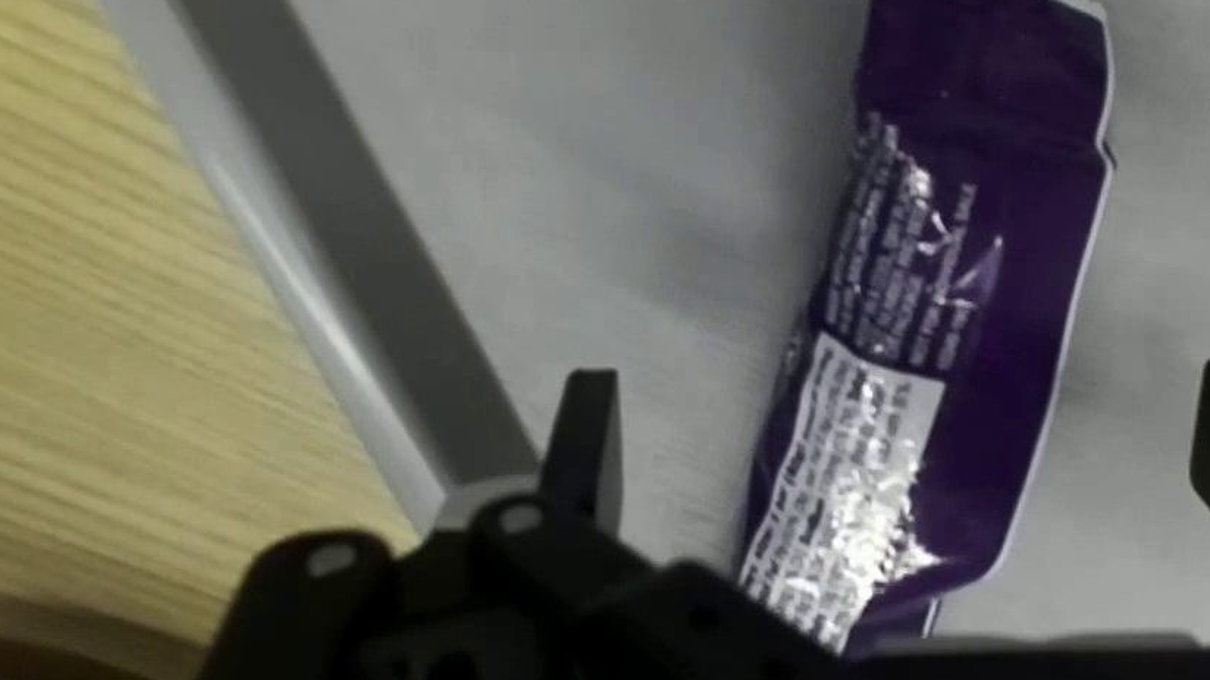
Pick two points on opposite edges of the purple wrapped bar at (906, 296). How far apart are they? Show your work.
True span ≈ 3.8 cm
Endpoints: (819, 274), (1068, 337)
Span in pixels = sqrt((1068 - 819)^2 + (337 - 274)^2) = 257 px
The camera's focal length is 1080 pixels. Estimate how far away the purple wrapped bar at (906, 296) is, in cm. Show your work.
Depth = focal length * true span / span in pixels = 1080 * 3.8 / 257 = 16.0 cm
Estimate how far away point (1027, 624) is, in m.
0.20
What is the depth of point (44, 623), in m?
0.22
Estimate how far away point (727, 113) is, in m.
0.17
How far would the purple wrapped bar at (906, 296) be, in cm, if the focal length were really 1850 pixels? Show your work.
Depth = focal length * true span / span in pixels = 1850 * 3.8 / 257 = 27.4 cm
